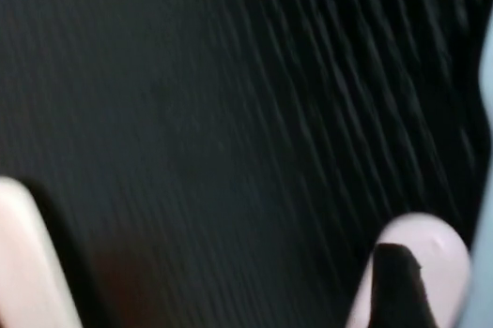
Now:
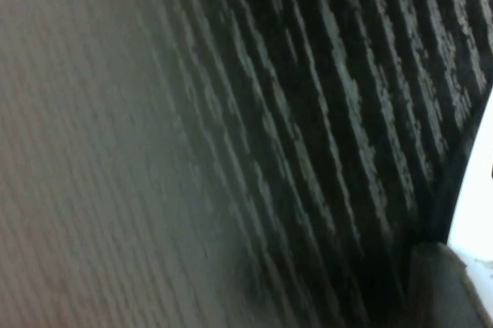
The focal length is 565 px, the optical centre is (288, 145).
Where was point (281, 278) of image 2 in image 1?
[347, 85]
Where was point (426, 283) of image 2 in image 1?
on the gripper
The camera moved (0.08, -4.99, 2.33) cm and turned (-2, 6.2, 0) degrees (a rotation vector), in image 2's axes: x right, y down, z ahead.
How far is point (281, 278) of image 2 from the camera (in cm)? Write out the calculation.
In image 1: (347, 85)
Lens distortion: small
Without the rotation = (347, 85) rotated by (2, -6.2, 0) degrees = (286, 65)
Parallax in y = 65 - 278 = -213 px
Pixels from centre = 65 - 145 = -80 px
Depth = (focal length * move down - pixels from centre * move ahead) / parallax = (565 * (-4.99) - (-80) * 2.33) / (-213) = (-2819.35 - (-186.4)) / (-213) = -2632.95 / (-213) = 12.4 cm
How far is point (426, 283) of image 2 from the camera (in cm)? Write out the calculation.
In image 1: it moves with the camera, so can't triangulate
Depth by eye ≈ 9.3 cm
